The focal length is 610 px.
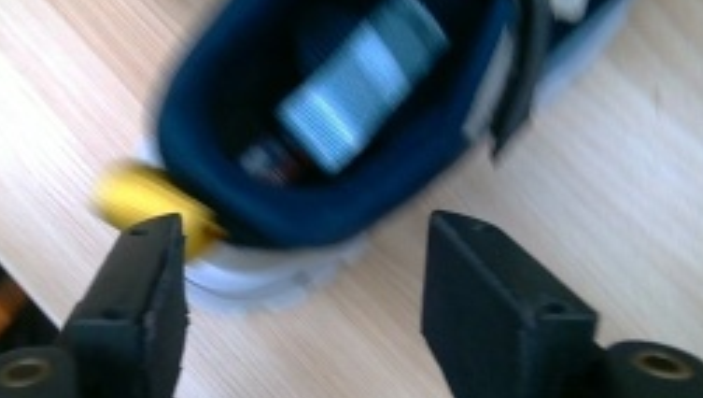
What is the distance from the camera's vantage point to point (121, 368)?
0.221 feet

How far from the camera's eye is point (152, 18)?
0.23 meters

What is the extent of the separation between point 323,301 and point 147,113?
9.8 centimetres

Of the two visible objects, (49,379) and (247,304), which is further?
(247,304)

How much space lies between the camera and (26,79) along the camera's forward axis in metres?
0.22

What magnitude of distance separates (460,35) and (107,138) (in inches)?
5.27

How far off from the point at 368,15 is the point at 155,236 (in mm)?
115

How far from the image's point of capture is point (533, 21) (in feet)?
0.54

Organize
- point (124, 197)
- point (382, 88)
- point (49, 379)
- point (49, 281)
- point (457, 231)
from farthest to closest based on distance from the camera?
point (49, 281)
point (382, 88)
point (124, 197)
point (457, 231)
point (49, 379)

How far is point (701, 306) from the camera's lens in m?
0.24

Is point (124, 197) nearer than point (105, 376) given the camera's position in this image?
No

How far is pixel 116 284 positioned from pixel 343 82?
11.5 cm

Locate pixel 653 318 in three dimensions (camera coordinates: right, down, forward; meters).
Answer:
(0.108, 0.043, 0.238)

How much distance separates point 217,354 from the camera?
22.1 cm

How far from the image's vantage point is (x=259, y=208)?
0.14 metres

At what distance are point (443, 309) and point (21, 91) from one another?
0.656ft

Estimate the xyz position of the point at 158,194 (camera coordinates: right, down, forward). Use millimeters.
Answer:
(-46, -1, 140)

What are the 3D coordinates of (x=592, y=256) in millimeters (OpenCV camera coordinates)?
(86, 21, 238)

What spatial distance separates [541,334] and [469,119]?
0.10m

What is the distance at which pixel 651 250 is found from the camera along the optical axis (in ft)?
0.79

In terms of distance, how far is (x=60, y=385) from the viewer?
60 millimetres

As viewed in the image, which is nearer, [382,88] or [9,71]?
[382,88]

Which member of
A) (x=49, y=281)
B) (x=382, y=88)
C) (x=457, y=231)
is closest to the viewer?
(x=457, y=231)
